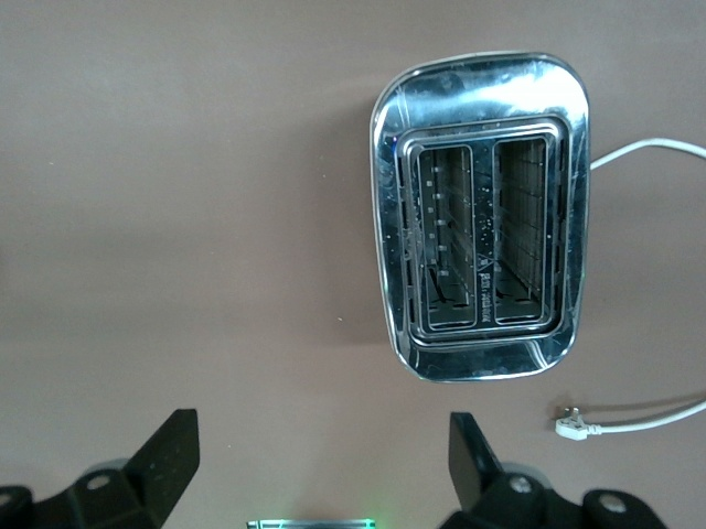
Let me check the distance from the spot at (9, 244) to the spot at (594, 428). I need it in mm. -> 779 mm
Give me the depth of the spot at (594, 428). I need it in mm. -> 557 mm
How far would I have to move to get from the spot at (241, 421) to the spot at (618, 287) in a straight line? I need it in mm. -> 519 mm
Distance from the spot at (273, 391) to the spot at (195, 335)? I need it in mm. -> 127 mm
Does the spot at (34, 507) lie farther from the camera than the spot at (9, 244)? True or false? -> False
is the spot at (241, 421) closer than 300 mm to the camera
True or false? -> False
Estimate depth: the spot at (618, 287). I need it in mm. -> 510 mm
Tell me if the spot at (195, 335) is beyond 200 mm from the camera. True or false? -> True
